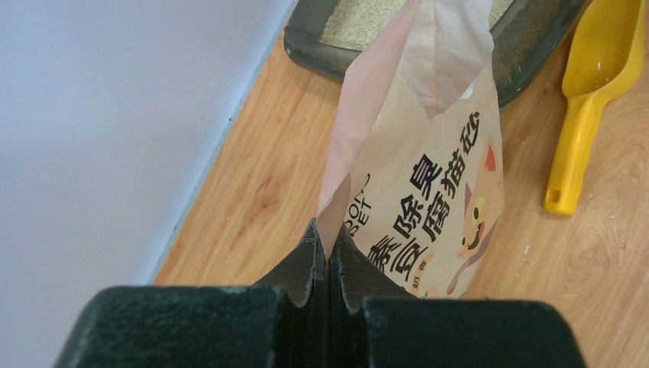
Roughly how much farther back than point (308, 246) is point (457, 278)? 161 mm
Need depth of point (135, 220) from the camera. 559 mm
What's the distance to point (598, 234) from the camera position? 307 mm
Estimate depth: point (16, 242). 446 mm
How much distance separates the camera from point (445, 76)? 182 mm
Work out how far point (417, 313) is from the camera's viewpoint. 33 mm
